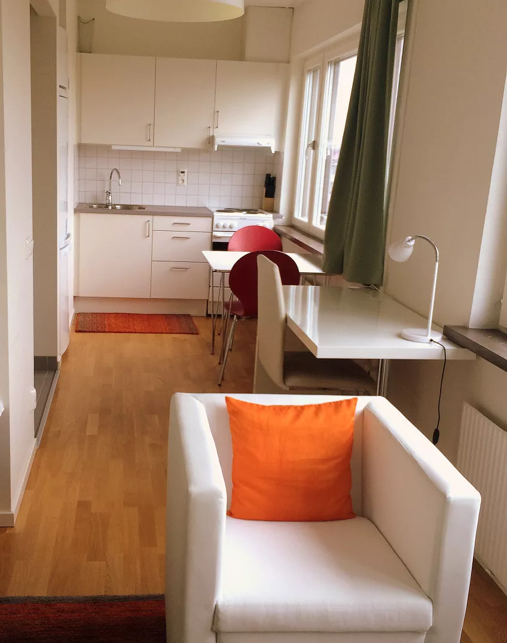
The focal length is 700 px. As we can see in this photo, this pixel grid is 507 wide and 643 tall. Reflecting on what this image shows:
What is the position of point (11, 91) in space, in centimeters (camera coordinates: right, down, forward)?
(-86, -82, 250)

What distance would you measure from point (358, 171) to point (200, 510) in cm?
262

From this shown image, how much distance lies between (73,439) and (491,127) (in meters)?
2.38

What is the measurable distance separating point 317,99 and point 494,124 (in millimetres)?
3249

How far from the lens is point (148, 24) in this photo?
6.20 meters

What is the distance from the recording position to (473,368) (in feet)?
8.95

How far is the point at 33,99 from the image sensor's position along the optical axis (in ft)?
13.2

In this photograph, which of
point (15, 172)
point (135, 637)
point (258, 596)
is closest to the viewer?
point (258, 596)

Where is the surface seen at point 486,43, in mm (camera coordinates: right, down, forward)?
(887, -1057, 2676)

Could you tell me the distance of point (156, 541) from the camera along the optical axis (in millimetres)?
2631

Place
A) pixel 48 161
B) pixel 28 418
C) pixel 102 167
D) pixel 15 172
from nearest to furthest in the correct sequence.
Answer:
pixel 15 172 < pixel 28 418 < pixel 48 161 < pixel 102 167

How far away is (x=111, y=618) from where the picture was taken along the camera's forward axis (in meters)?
2.18

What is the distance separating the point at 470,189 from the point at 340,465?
4.40ft

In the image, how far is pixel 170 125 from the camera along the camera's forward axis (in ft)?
19.8

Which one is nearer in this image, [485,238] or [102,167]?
[485,238]

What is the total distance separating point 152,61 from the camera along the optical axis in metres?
5.88

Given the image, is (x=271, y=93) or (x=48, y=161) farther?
(x=271, y=93)

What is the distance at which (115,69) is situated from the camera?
5.84 metres

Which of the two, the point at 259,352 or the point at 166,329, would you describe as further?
the point at 166,329

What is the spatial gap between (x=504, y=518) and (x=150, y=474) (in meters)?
1.55

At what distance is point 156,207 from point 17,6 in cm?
370

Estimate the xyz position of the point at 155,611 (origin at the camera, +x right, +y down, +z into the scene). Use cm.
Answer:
(-31, 92, 222)

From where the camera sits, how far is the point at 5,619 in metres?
2.13
